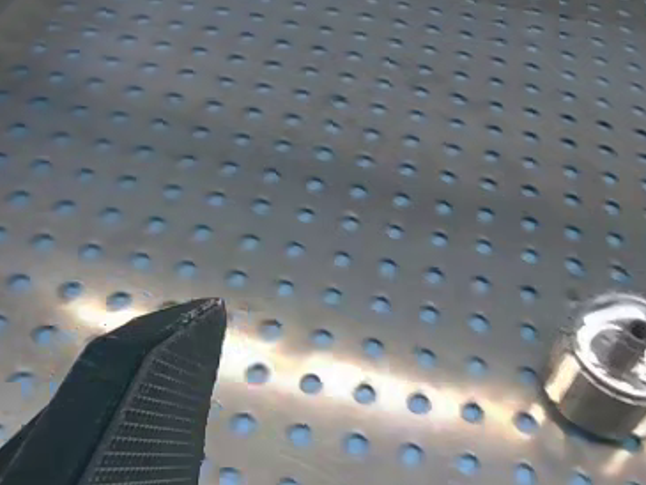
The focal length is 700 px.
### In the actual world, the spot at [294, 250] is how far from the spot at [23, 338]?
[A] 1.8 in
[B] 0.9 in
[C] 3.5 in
C

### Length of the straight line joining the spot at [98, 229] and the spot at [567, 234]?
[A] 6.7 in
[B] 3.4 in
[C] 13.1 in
A

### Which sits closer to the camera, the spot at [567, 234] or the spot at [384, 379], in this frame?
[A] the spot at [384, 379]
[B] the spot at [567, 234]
A

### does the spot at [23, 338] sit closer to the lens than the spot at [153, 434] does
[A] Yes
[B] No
B

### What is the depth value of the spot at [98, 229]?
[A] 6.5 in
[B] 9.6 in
B

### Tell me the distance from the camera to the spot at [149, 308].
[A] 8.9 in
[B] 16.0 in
A

